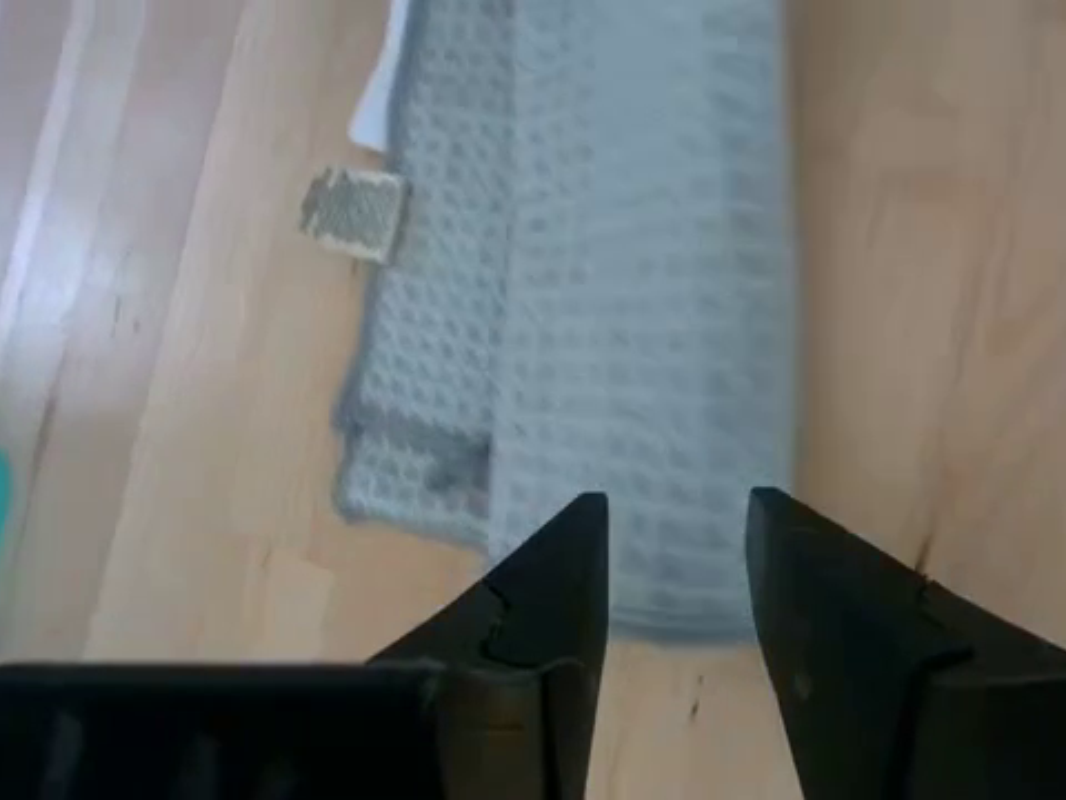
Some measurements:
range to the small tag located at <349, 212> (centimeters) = 21.7
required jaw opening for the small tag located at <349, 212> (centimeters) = 2.5
